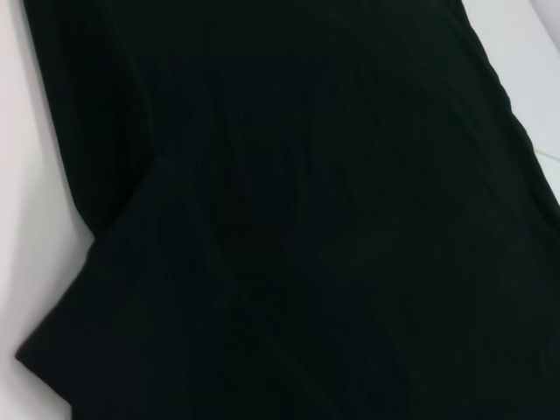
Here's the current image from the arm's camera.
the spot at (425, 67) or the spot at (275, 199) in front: the spot at (275, 199)
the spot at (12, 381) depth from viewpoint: 0.17 meters
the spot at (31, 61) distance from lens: 0.23 meters
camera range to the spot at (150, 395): 0.18 meters
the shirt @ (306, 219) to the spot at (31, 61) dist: 0.15 meters
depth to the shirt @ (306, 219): 0.28 meters
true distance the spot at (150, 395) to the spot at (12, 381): 0.04 meters
